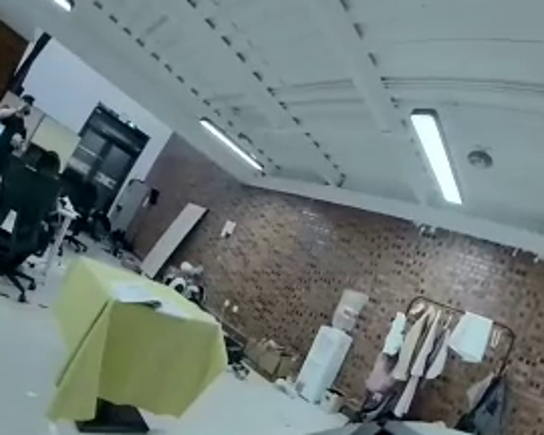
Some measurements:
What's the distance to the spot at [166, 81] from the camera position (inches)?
approximately 180.5 inches
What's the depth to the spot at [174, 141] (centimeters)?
approximately 999.4 centimeters
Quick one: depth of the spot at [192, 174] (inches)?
approximately 312.0 inches
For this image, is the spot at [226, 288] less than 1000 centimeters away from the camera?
yes
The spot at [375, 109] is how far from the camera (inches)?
approximately 99.1 inches
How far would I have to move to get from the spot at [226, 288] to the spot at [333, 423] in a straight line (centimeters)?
approximately 300.6 centimeters
